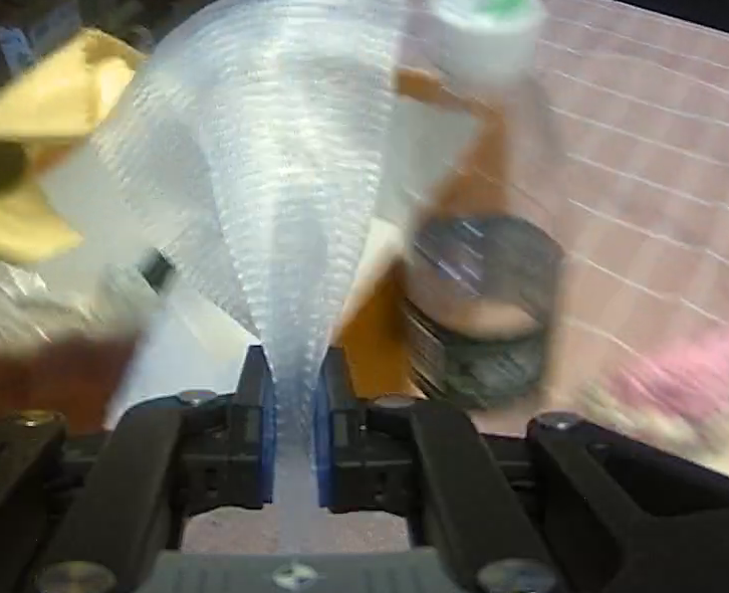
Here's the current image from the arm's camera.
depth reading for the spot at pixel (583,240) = 45.4 centimetres
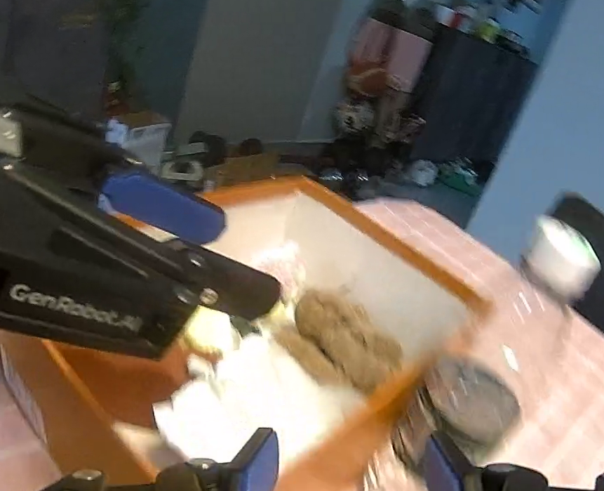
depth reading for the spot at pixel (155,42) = 199.0 centimetres
